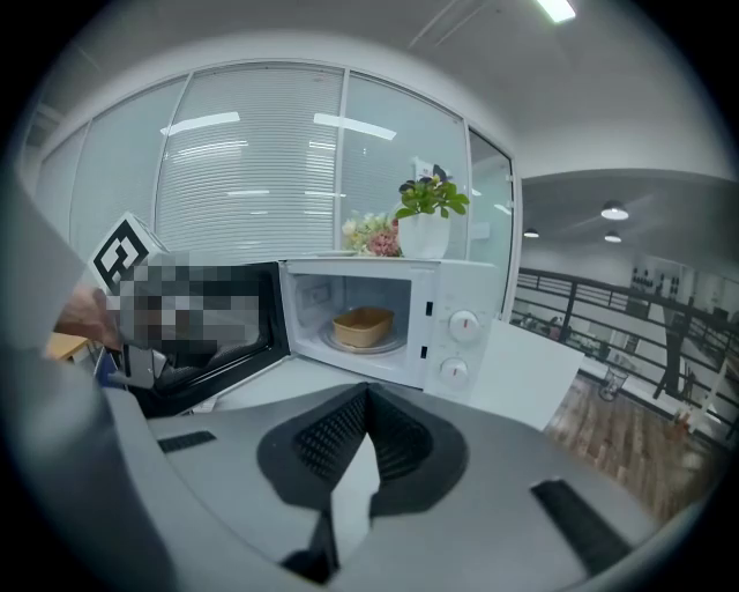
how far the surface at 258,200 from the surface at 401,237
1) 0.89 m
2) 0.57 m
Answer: 1
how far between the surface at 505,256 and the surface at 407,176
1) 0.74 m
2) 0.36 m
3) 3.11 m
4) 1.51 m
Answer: 4
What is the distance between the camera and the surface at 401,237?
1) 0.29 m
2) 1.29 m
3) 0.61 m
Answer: 1
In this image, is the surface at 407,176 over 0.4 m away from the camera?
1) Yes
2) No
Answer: 1
